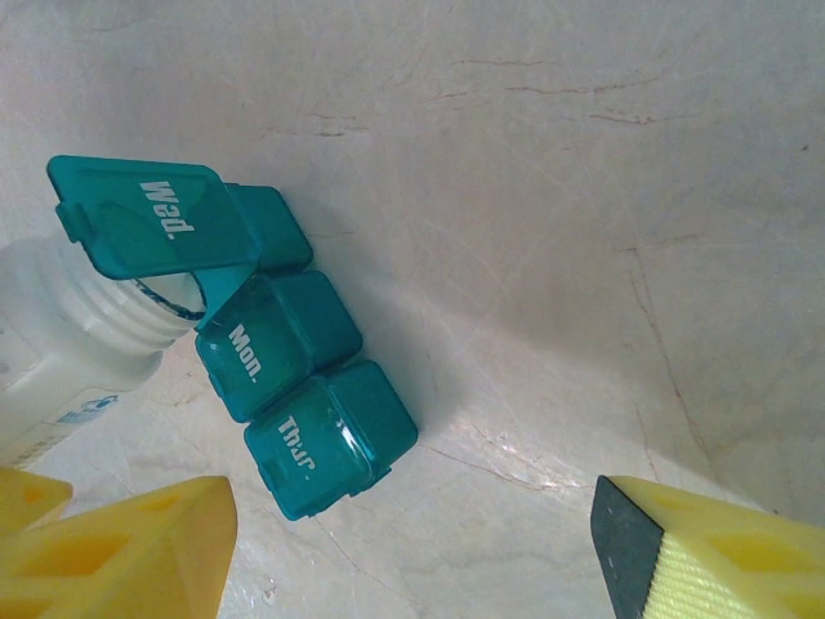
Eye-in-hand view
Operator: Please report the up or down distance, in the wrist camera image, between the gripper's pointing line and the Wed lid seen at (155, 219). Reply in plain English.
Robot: According to the wrist camera, the Wed lid seen at (155, 219) sits relative to the claw's center line at 4.3 centimeters up.
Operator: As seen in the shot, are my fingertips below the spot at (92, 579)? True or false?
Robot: False.
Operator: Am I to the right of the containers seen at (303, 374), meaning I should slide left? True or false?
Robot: true
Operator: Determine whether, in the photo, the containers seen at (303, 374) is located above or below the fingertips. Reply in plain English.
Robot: The containers seen at (303, 374) appears above the fingertips in the photo.
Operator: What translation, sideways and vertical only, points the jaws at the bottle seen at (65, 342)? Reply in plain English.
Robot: The in-plane displacement between the gripper axis and the bottle seen at (65, 342) amounts to 7.5 centimeters left and 1.9 centimeters up.
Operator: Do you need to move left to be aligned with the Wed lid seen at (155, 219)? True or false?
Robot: true
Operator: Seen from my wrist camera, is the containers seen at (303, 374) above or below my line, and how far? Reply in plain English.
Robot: Relative to where the jaws point in the wrist view, the containers seen at (303, 374) is 0.5 centimeters up.
